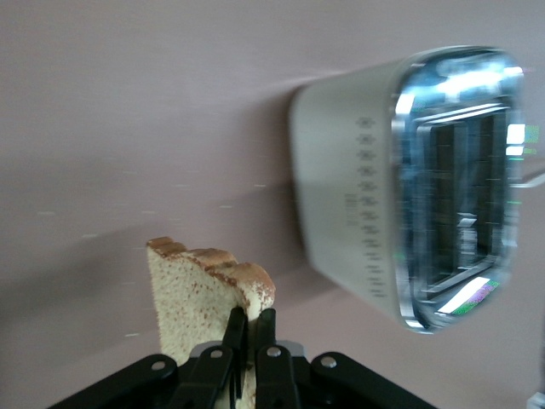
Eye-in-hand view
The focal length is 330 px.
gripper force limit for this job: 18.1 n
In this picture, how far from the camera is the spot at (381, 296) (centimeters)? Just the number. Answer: 29.9
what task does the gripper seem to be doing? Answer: probably putting bread in a toaster
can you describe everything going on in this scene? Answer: a black gripper at the bottom of the view is holding a slice of bread with a brown crust. to the right there's a white toaster with a shiny metal top and dark slots, appearing turned on its side in the image. they're against a plain, pale pinkish-grey surface.
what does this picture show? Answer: a black gripper holding a slice of bread near a white and chrome toaster on a plain pale surface.
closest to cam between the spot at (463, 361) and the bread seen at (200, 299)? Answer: bread seen at (200, 299)
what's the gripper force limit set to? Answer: 18.1 n
